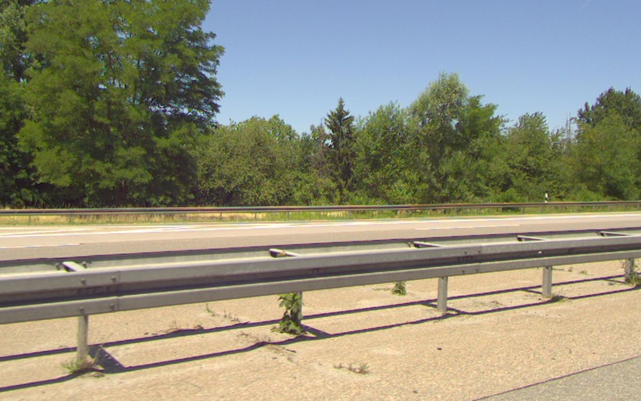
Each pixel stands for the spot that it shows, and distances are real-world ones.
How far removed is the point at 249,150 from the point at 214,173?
5.18m

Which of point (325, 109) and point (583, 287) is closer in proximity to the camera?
point (583, 287)

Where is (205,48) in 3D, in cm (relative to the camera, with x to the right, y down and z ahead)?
(-810, -1025, 3985)

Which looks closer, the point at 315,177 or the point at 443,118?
the point at 443,118

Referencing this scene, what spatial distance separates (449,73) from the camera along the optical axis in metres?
43.3

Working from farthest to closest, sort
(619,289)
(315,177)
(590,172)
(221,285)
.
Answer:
(315,177) → (590,172) → (619,289) → (221,285)

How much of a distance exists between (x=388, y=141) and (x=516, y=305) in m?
35.5

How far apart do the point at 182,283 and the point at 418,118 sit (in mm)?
40541

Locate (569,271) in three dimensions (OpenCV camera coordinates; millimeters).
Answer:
(3876, 1060, 9890)

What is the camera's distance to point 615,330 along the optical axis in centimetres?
614

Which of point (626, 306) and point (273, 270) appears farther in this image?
point (626, 306)

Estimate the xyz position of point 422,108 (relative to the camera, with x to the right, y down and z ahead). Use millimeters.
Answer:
(7212, -6428, 43236)

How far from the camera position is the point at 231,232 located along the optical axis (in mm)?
16967

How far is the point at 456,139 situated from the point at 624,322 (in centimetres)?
4029

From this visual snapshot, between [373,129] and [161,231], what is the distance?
2715cm

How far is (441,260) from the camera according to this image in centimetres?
633

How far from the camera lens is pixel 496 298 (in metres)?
7.46

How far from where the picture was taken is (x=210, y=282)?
15.0ft

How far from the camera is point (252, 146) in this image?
2861 inches

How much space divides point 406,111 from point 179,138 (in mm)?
16482

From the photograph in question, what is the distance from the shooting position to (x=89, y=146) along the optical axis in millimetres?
36359

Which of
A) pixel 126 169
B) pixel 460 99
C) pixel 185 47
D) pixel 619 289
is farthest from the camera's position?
pixel 460 99

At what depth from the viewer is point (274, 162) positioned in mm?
75347
